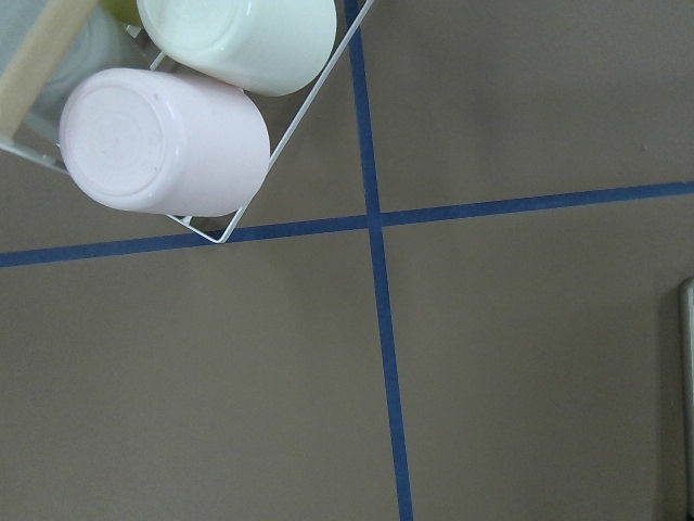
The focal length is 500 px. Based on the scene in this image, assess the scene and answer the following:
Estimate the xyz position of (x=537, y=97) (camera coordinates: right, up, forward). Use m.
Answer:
(0.139, 0.122, 0.370)

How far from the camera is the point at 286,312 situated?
0.36 m

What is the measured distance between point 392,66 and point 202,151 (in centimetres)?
20.1

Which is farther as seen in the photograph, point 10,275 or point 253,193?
point 10,275

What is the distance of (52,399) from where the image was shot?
14.18 inches

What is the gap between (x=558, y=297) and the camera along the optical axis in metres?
0.37

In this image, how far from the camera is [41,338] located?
0.36m

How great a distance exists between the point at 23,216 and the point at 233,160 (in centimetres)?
21.3

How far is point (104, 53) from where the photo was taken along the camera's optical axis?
217mm

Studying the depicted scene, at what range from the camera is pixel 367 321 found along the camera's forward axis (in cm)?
36.7

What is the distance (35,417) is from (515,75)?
0.43m

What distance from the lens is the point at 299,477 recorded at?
0.37 metres

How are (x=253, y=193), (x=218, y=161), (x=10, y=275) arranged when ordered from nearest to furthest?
(x=218, y=161)
(x=253, y=193)
(x=10, y=275)

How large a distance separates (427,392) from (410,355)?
0.03 meters

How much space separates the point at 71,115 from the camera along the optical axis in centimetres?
20.5

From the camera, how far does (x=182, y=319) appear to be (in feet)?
1.19

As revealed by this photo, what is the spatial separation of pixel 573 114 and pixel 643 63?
0.07m

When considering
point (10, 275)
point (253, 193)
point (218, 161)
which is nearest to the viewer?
point (218, 161)

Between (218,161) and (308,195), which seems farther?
(308,195)

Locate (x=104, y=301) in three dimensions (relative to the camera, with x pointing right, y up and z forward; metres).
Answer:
(-0.174, -0.027, 0.360)

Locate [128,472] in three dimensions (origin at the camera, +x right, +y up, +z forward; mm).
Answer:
(-158, -151, 363)

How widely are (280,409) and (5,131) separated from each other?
0.810 feet

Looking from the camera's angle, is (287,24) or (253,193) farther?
(253,193)
